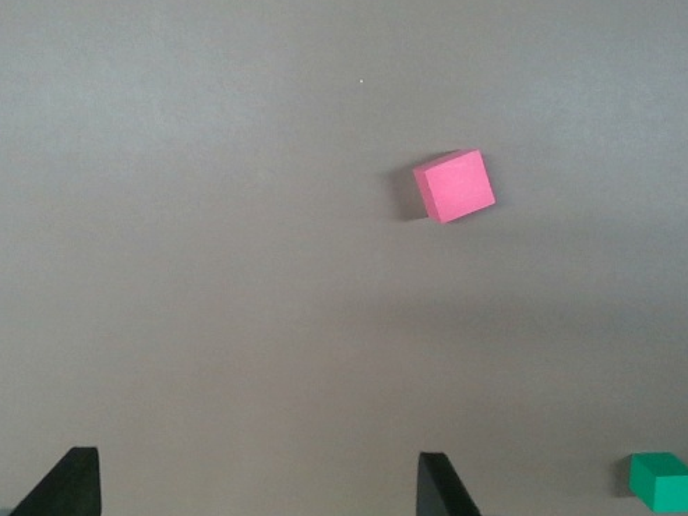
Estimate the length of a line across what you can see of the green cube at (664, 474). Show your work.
Actual size ≈ 6.9 cm
Endpoints: (664, 453), (664, 512)
Size in pixels = 512 − 453 = 59 px
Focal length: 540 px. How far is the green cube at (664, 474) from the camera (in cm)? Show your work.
Depth = focal length × actual size ÷ size in pixels = 540 × 6.9 ÷ 59 = 63.2 cm
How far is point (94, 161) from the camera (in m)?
0.623
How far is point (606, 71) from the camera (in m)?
0.584
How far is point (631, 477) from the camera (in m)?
0.686
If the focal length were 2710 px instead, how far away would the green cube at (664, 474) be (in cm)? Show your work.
Depth = focal length × actual size ÷ size in pixels = 2710 × 6.9 ÷ 59 = 316.9 cm
